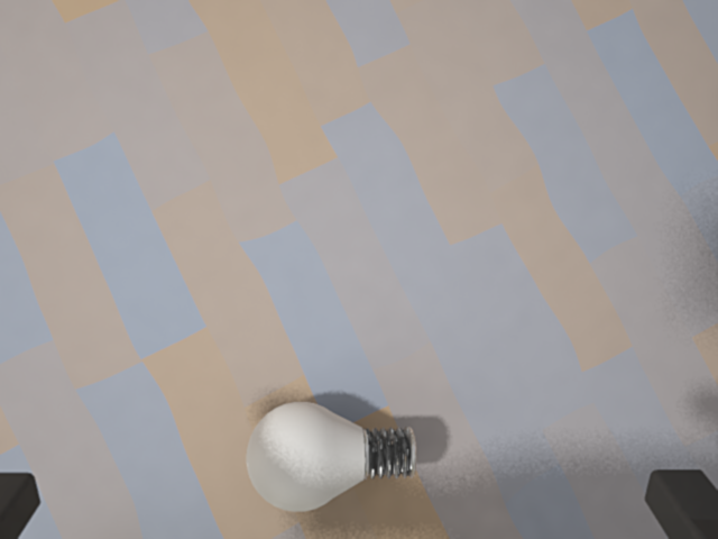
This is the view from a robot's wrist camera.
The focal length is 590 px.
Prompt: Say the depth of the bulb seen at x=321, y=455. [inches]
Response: 5.9 inches

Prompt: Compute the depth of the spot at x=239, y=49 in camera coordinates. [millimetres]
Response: 190 millimetres

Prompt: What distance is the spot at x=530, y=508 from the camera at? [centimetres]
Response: 18.1 centimetres

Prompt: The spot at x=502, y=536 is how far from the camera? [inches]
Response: 7.0 inches

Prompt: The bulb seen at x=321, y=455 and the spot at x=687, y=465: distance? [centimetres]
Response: 12.1 centimetres

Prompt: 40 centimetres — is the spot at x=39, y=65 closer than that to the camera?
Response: Yes

